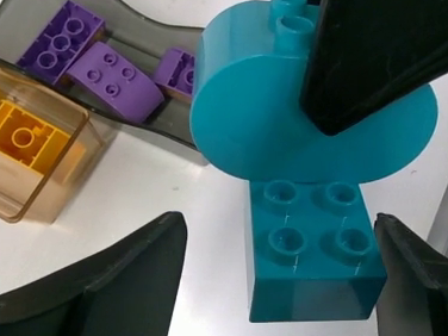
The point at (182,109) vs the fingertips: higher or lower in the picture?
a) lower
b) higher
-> b) higher
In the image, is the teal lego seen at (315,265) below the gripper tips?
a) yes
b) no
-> a) yes
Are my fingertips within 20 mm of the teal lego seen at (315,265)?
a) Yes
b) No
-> b) No
